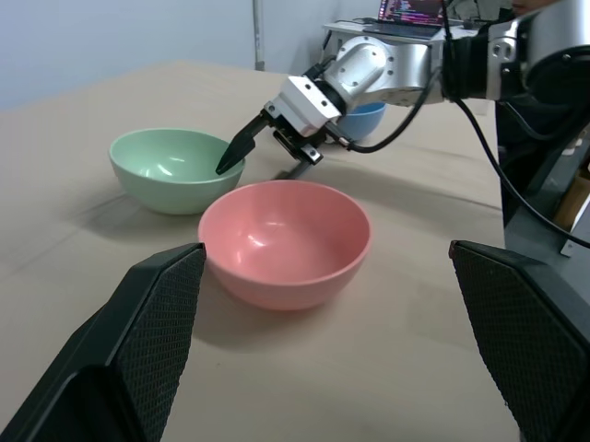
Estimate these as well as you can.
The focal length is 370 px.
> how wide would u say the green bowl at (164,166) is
11.3 centimeters
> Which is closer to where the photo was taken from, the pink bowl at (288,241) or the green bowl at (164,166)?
the pink bowl
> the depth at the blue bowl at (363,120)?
47.4 centimeters
